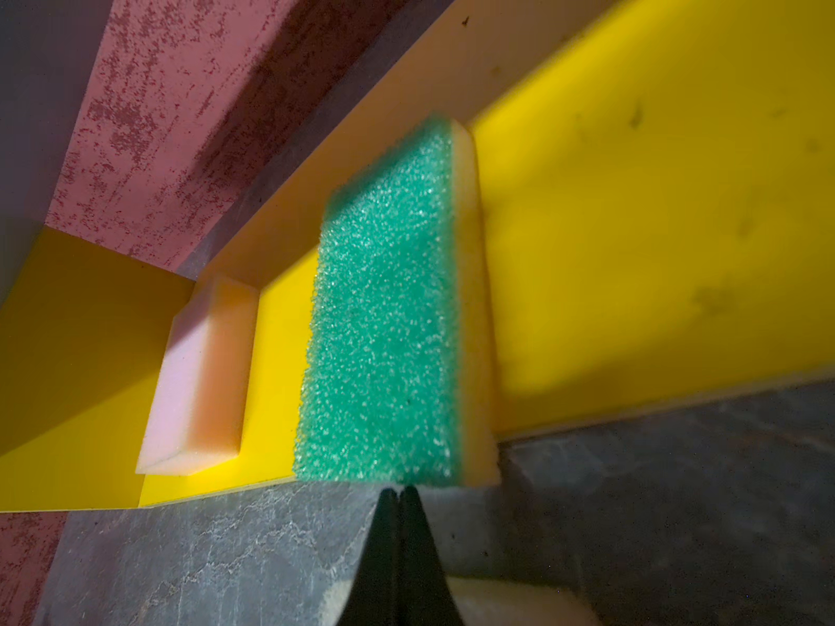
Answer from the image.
Report the point-to-point distance between the green sponge @ (397, 387) and the small yellow foam block @ (195, 420). -> About 13.4 cm.
Is the green sponge @ (397, 387) nearer the camera than the small yellow foam block @ (195, 420), or is it the reverse? -> The green sponge.
